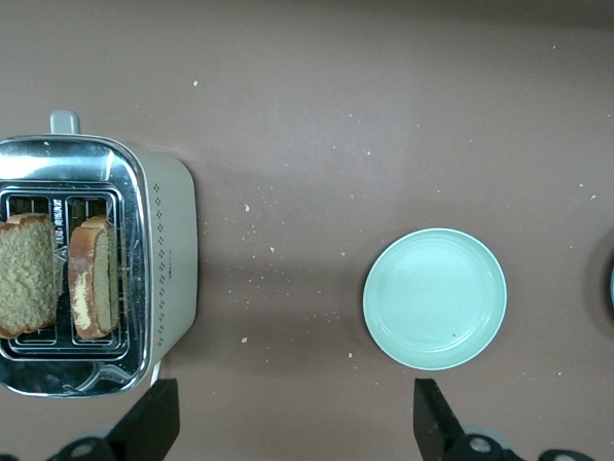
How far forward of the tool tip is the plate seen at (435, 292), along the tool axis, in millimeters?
390 mm

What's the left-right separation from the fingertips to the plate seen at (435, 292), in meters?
0.167 m to the right

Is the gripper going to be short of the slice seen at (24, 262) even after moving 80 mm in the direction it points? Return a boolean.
True

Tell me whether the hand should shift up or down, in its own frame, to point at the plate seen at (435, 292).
Down

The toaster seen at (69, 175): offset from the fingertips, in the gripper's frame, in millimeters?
217 mm to the left, then 99 mm up, then 198 mm forward

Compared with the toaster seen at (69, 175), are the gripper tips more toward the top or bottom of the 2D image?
Bottom

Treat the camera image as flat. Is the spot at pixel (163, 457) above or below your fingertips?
Below

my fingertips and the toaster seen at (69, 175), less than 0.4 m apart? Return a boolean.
True

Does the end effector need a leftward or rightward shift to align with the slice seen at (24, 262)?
Left

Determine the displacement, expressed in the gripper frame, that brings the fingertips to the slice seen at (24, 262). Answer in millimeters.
256 mm to the left, then 22 mm up, then 189 mm forward

